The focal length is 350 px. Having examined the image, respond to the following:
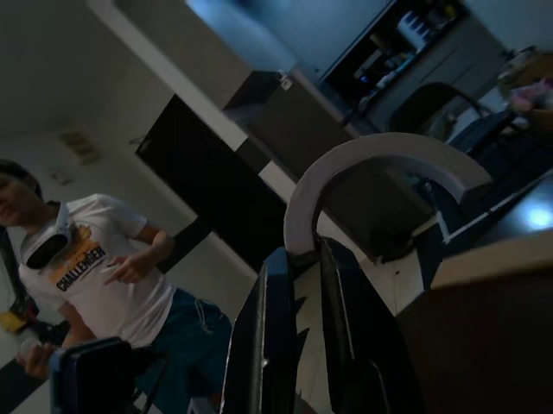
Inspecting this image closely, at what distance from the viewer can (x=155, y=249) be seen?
1.12 meters

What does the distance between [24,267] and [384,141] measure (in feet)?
4.33

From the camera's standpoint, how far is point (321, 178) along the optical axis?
0.12 m

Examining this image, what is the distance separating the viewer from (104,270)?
1110mm

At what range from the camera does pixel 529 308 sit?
272mm

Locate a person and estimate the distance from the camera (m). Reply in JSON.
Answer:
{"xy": [96, 268], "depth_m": 1.111}

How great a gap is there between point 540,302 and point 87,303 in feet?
3.88

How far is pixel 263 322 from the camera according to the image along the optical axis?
7.3 centimetres

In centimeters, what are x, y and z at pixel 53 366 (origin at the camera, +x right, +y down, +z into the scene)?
(-16.0, 11.8, 25.6)

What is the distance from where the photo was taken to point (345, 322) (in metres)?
0.07

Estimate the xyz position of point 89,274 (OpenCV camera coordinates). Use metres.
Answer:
(-0.583, 0.225, 1.106)

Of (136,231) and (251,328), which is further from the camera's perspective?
(136,231)

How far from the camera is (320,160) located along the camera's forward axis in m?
0.12

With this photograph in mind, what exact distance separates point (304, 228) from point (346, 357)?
46 millimetres

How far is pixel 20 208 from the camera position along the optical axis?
107.5cm

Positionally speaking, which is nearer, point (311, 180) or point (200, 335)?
point (311, 180)

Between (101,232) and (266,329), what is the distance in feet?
3.92

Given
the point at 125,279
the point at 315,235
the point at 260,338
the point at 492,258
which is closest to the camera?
the point at 260,338
